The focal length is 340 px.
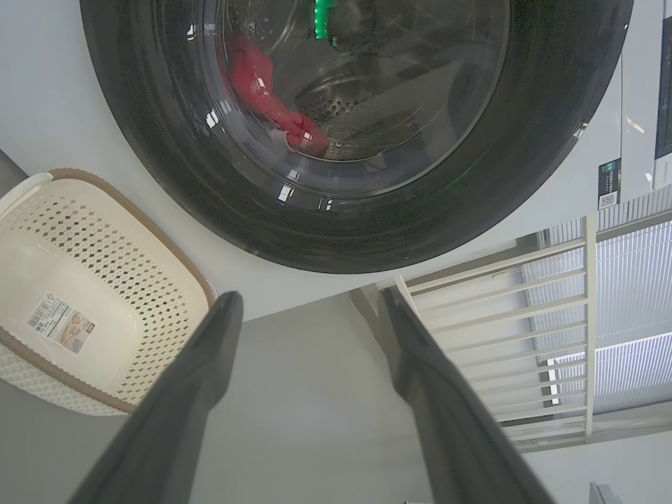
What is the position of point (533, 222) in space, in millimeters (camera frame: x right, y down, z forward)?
(255, -37, 459)

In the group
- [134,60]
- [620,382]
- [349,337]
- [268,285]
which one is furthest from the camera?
[620,382]

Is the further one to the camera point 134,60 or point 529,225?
point 529,225

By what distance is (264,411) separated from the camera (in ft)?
2.561

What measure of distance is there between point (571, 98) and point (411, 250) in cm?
21.4

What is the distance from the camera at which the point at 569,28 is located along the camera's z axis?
0.986 ft

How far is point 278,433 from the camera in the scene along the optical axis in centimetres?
79.7

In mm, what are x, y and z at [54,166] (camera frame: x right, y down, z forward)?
(-369, -113, 419)

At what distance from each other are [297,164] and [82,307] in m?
0.374

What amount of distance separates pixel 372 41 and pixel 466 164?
0.179 meters

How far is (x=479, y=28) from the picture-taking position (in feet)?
1.119

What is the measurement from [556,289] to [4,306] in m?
2.002

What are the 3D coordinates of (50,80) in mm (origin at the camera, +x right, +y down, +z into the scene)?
(-318, -193, 354)

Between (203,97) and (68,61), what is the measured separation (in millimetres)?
148

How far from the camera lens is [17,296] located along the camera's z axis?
15.38 inches

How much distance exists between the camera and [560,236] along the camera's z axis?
1561 mm

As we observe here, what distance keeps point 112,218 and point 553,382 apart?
2444mm

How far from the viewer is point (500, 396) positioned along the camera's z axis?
7.567 ft

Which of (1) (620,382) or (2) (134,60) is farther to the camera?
(1) (620,382)

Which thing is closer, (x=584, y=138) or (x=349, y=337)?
(x=584, y=138)

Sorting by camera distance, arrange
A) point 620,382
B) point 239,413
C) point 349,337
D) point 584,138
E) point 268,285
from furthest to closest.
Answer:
point 620,382
point 349,337
point 239,413
point 268,285
point 584,138

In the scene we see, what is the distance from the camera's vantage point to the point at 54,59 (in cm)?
34.1

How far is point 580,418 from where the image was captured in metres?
2.418
